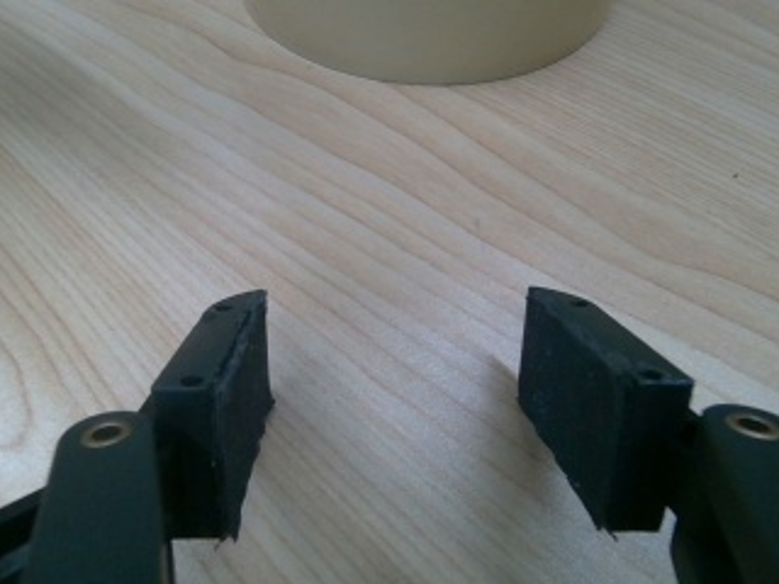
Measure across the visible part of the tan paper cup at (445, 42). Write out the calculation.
Real size ≈ 9.3 cm
Edge pixels: (281, 42), (583, 42)
Size in pixels = 583 - 281 = 302 px
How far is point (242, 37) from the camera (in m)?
0.17
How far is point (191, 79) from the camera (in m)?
0.16
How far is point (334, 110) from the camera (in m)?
0.15
